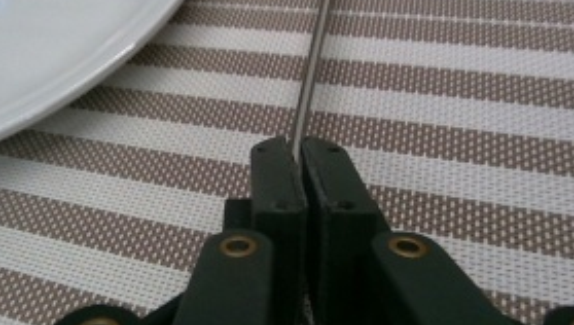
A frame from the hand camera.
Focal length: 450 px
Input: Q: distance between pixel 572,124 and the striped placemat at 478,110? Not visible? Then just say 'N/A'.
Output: Around 24 mm.
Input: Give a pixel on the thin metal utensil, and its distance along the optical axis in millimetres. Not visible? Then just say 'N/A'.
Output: 319,44, 150 mm
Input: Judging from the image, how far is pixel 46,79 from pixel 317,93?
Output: Around 95 mm.
